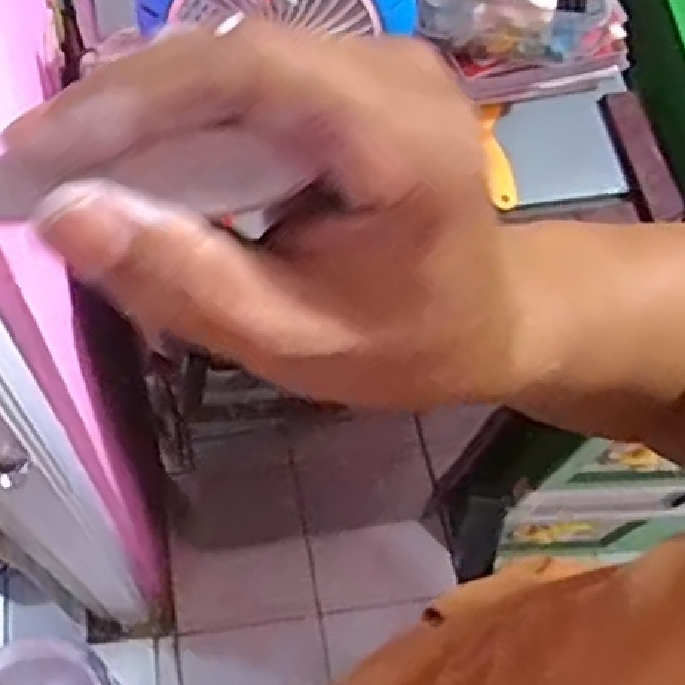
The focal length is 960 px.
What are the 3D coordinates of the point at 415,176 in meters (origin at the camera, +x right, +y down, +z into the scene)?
(0.013, -0.032, 0.182)

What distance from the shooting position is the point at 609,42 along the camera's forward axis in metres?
0.945

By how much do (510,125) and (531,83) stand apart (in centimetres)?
6.4

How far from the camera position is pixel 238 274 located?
185mm

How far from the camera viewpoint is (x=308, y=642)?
2.171 metres

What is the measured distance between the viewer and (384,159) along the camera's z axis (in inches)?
7.04

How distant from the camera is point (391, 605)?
7.228ft

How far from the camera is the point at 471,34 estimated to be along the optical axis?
87.5 centimetres

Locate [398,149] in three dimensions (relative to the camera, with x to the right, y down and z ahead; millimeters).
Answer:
(10, -37, 180)

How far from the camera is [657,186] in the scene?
94.6 cm

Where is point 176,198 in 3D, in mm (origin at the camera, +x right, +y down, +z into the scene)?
(-31, -27, 176)

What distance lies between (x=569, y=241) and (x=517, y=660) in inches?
6.62

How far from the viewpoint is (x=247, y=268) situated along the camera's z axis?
7.36 inches

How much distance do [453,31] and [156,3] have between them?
0.278 m

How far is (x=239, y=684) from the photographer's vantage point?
6.969ft
